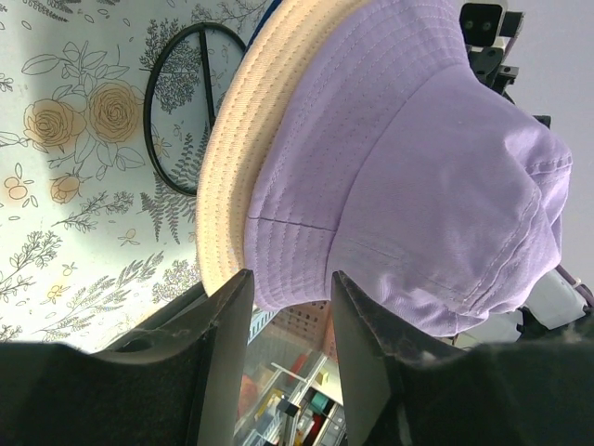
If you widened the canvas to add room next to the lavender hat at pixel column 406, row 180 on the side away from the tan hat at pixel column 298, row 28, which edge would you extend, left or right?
right
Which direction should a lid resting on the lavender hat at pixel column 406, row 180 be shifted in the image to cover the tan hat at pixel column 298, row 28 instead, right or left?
left
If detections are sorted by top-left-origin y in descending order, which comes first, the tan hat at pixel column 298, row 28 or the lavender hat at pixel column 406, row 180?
the lavender hat
